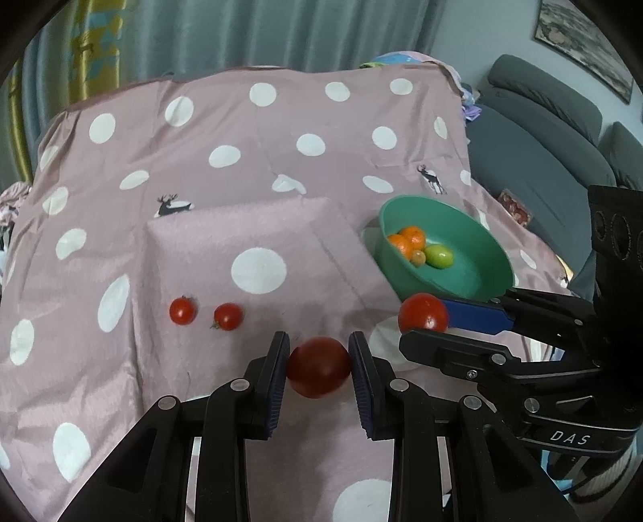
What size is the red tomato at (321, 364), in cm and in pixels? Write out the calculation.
Real size ≈ 2.9 cm
Edge pixels: (290, 385), (345, 349)
Apparent size = √((345 − 290)² + (385 − 349)²) = 66 px
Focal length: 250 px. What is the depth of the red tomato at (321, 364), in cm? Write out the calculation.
Depth = focal length × real size ÷ apparent size = 250 × 2.9 ÷ 66 = 11.0 cm
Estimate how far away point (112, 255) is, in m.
0.25
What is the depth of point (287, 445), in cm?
16.7
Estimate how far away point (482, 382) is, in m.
0.09
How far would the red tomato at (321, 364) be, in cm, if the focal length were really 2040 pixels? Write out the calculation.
Depth = focal length × real size ÷ apparent size = 2040 × 2.9 ÷ 66 = 89.6 cm
